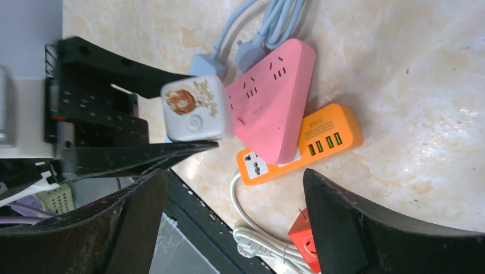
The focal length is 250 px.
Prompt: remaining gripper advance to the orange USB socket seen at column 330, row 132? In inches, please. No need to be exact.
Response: approx. 4 in

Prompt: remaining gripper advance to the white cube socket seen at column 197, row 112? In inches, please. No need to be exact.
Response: approx. 3 in

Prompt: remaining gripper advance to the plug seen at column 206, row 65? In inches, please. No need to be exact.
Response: approx. 8 in

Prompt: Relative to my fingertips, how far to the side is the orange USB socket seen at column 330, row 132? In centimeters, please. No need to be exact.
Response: 10 cm to the right

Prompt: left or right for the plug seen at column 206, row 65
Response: left

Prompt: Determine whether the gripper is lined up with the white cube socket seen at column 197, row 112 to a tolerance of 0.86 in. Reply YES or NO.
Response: NO

